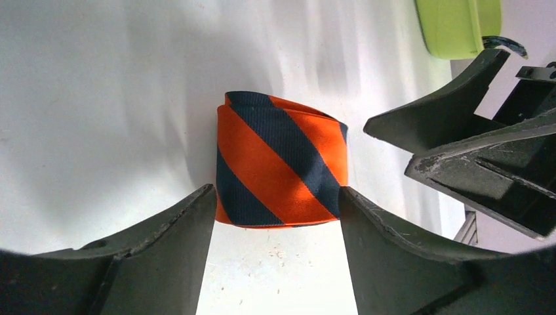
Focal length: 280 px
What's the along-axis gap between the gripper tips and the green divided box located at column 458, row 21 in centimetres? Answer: Approximately 33.2 cm.
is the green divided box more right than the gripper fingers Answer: Yes.
